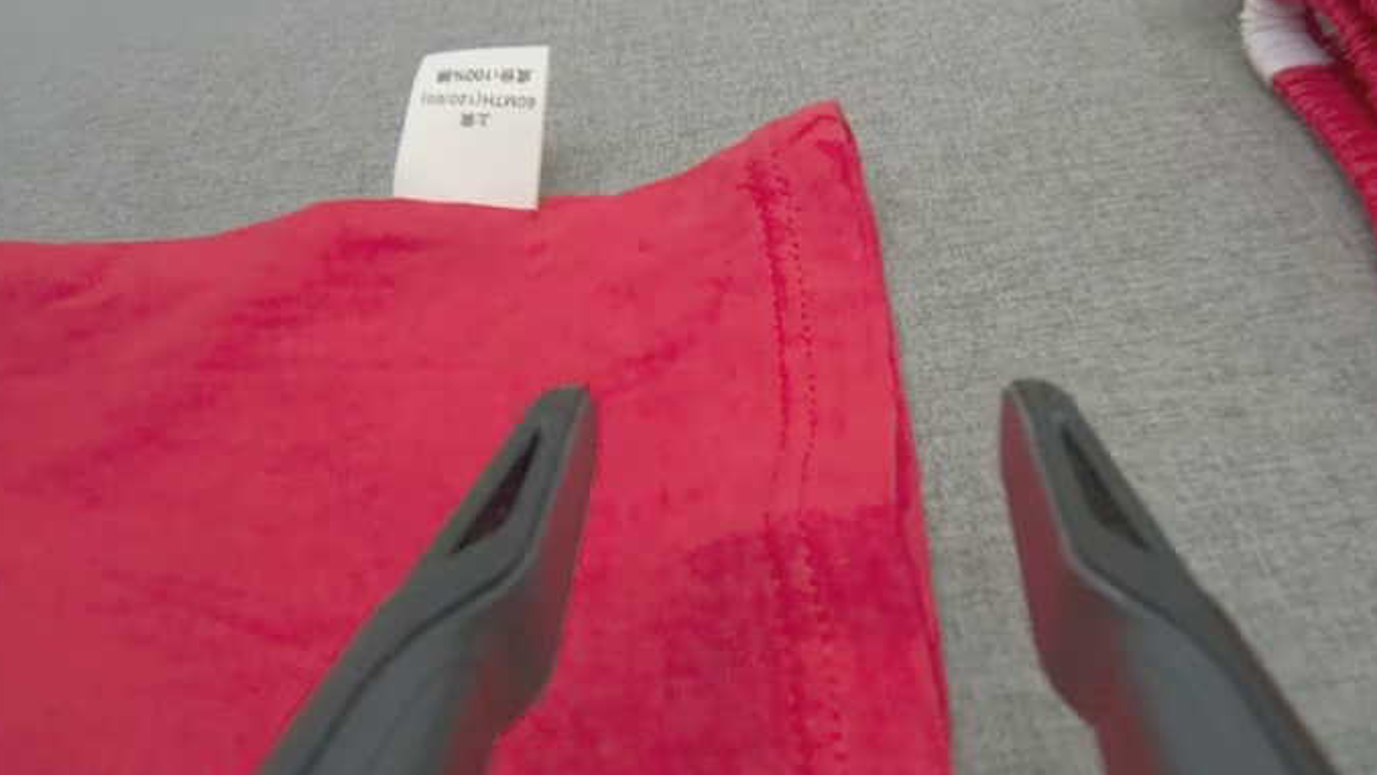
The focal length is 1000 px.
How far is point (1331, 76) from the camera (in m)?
0.180
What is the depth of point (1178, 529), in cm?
13.2
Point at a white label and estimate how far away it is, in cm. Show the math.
Pixel: (472, 108)
Endpoints: (465, 202), (477, 50)
Span in the image = √((477 - 465)² + (202 - 50)²) = 152 px
Real span ≈ 2.9 cm
Distance = focal length × real span / span in the image = 1000 × 2.9 / 152 = 19.1 cm
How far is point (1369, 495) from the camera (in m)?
0.131
